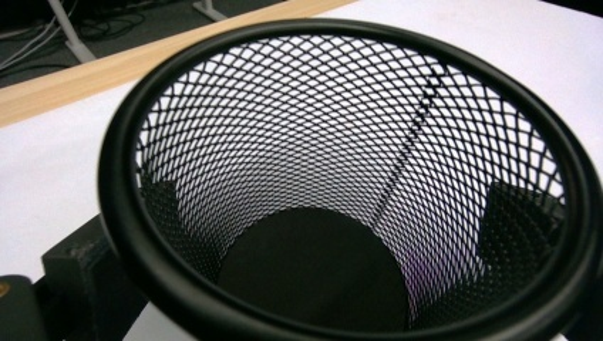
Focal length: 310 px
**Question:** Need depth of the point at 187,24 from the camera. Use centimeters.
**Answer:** 169.7 cm

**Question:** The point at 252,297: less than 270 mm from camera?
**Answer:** yes

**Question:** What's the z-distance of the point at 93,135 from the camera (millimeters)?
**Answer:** 198 mm

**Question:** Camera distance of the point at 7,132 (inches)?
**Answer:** 7.8 in

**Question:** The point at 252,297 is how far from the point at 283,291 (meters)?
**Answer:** 0.013 m

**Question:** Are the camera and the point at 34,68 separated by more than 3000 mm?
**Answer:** no

